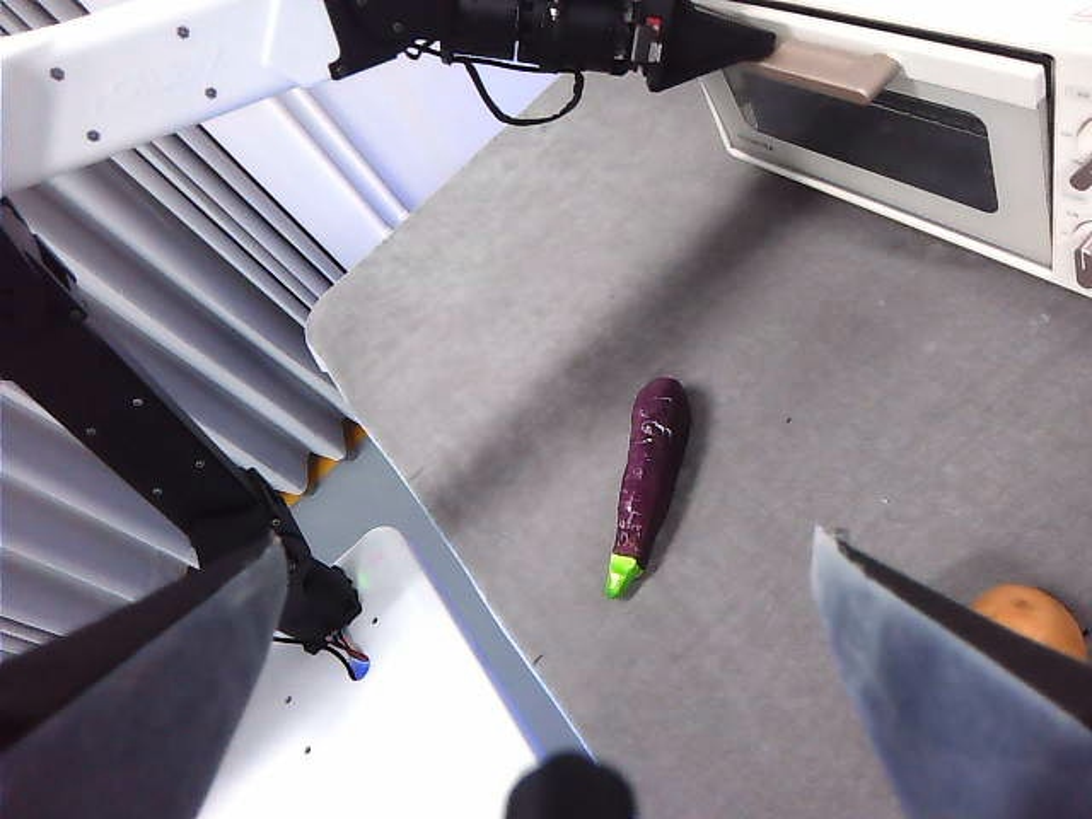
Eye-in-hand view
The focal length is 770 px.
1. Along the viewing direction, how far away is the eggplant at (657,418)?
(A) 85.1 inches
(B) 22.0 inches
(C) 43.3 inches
(B) 22.0 inches
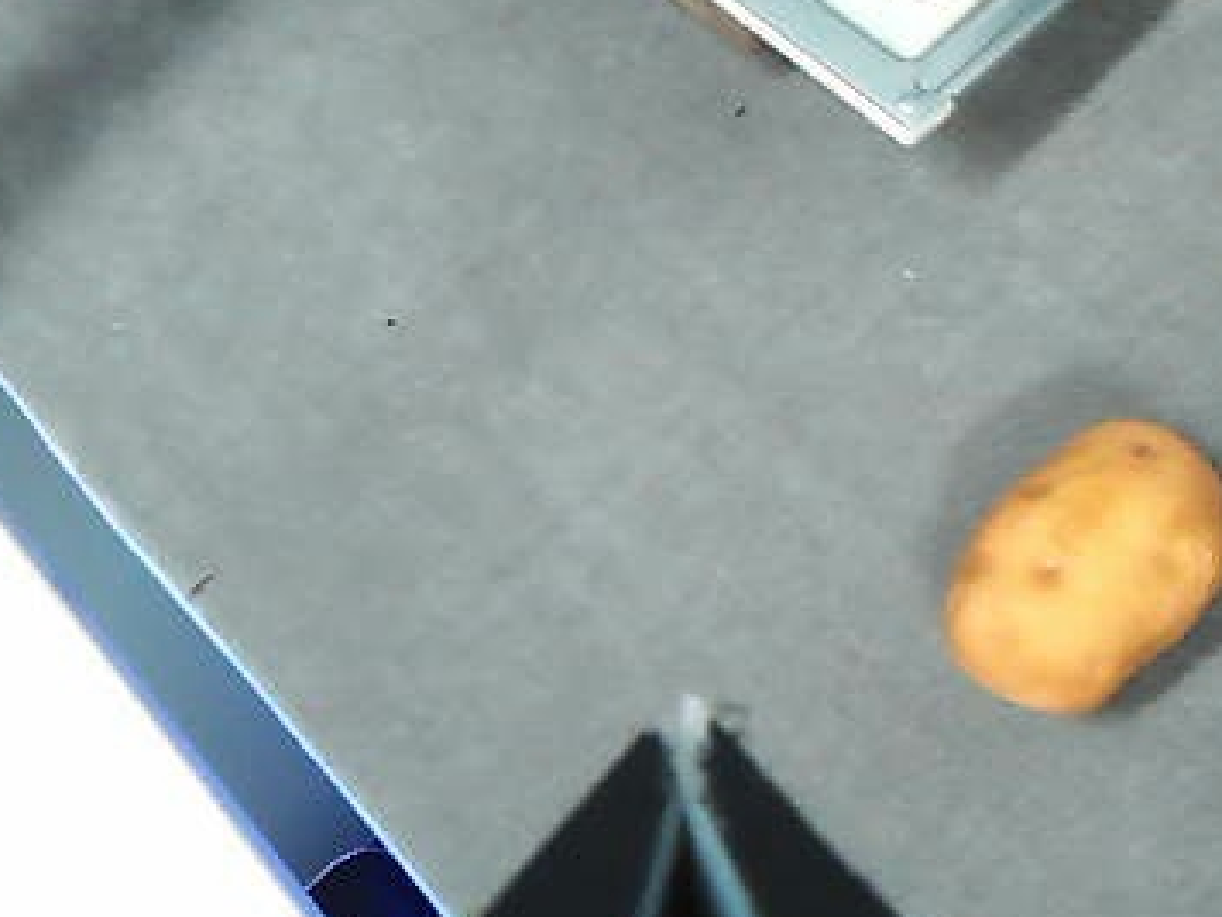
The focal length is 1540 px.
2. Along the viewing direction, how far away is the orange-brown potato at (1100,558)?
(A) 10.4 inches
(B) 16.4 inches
(B) 16.4 inches
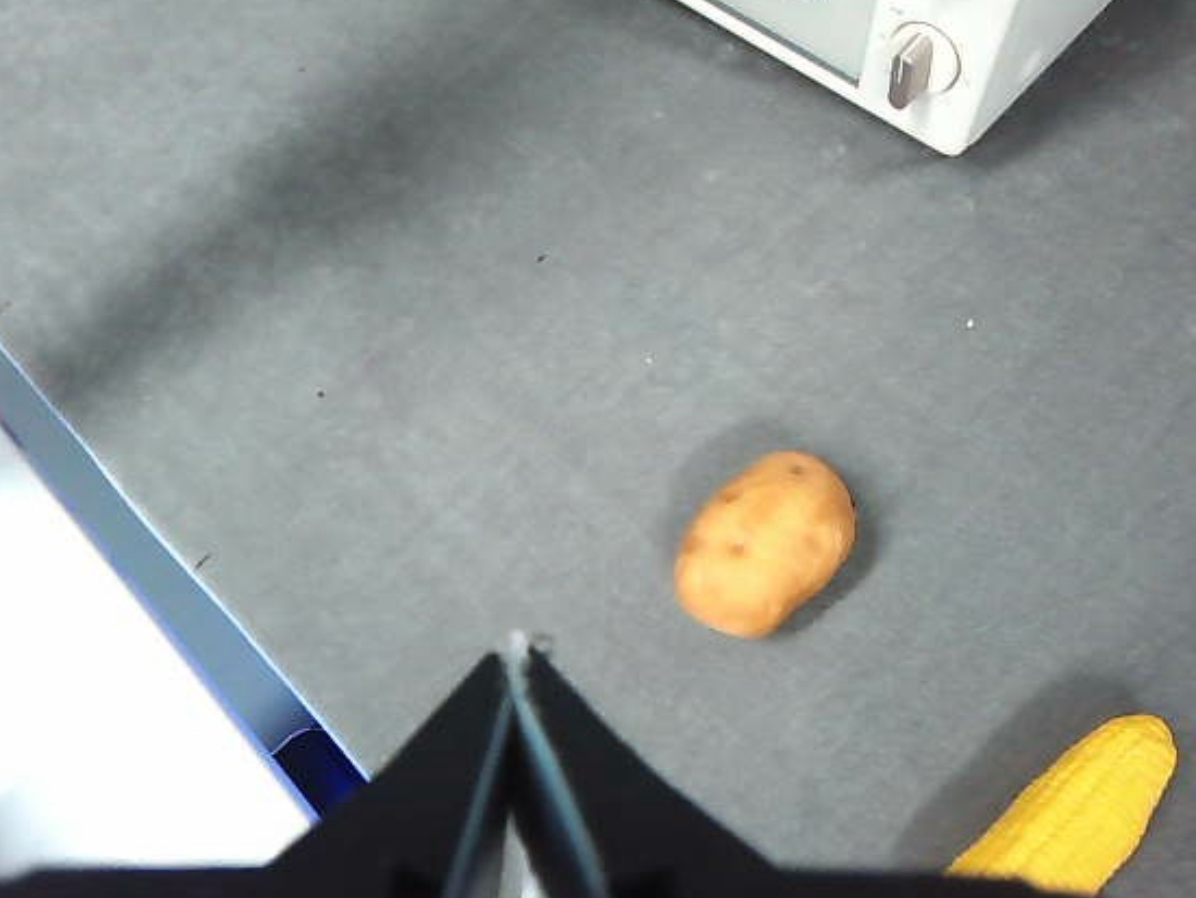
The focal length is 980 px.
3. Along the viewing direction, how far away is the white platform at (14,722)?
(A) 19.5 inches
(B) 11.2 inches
(A) 19.5 inches
